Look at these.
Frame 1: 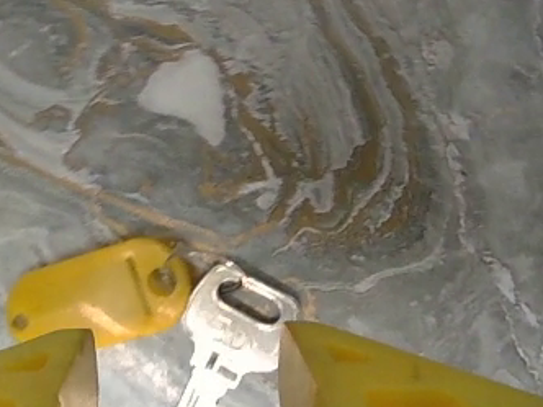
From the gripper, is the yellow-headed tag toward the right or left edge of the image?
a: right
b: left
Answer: b
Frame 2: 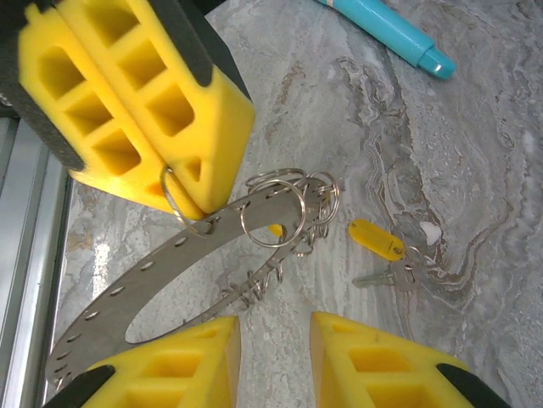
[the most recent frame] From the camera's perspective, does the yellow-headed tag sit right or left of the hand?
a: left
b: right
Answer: b
